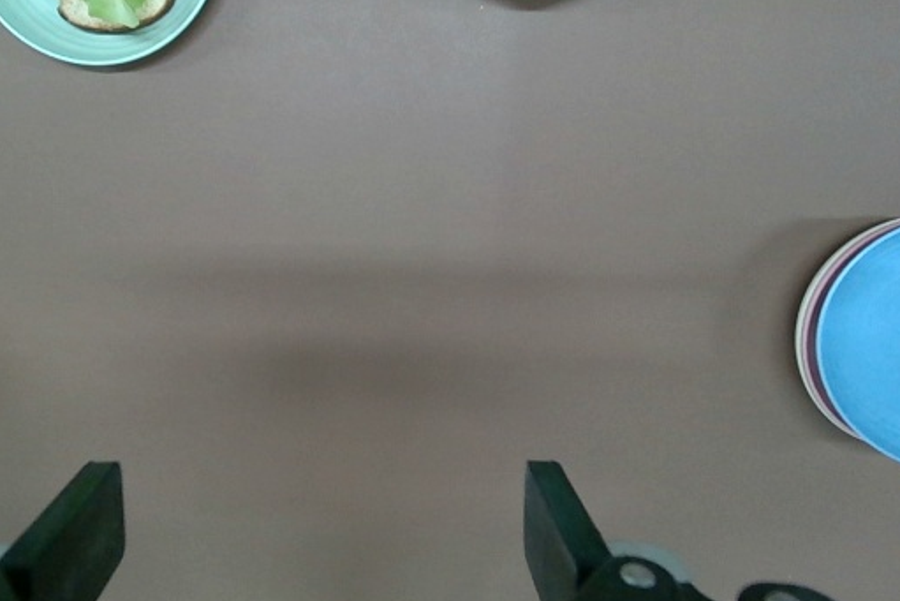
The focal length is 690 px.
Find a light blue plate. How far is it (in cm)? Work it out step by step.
Position in the image: (874, 312)
Opposite edges: (871, 244), (871, 443)
Apparent span = 443 - 244 = 199 px
Actual span ~ 16.0 cm
Depth = focal length * actual span / apparent span = 690 * 16.0 / 199 = 55.5 cm
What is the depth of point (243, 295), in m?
0.579
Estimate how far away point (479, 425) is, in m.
0.591
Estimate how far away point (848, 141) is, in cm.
55.3
